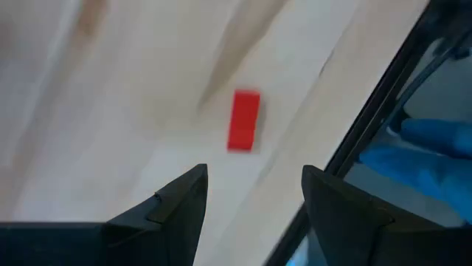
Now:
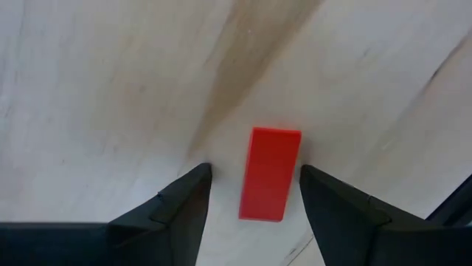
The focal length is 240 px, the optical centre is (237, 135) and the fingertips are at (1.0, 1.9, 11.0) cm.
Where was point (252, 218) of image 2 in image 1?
[235, 146]
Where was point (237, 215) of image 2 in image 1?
[226, 144]
